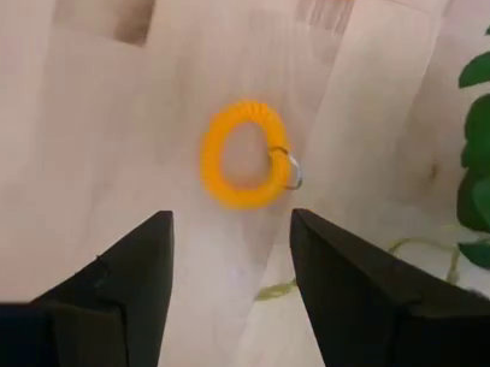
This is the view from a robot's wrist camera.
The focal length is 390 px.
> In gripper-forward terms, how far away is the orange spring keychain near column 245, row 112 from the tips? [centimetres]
about 10.3 centimetres
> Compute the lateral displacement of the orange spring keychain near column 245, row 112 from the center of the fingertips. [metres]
right by 0.017 metres
